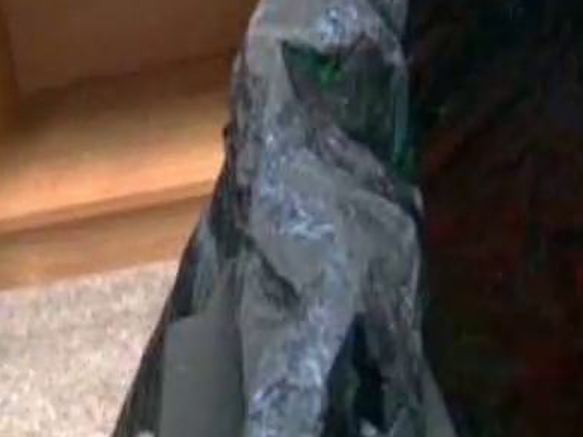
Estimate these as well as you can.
depth from camera for the spot at 377,356
99 mm
At what distance from the camera does the spot at 18,433 appear?
587 mm
What depth would a depth sensor at the camera report for the spot at 71,160?
808 mm
is the spot at 184,196 more distant from the lens than the spot at 509,121
(Y/N)
Y
Judging from the image, how far is the spot at 184,196 from the spot at 18,433?
246 mm
Now determine: the spot at 29,80 or the spot at 482,284, which is farther from the camera?
The spot at 29,80
How far do you reckon the spot at 482,284 is from the spot at 29,80?
882 mm
Tell me how far it is between the spot at 377,356 and the spot at 71,160.
757 mm
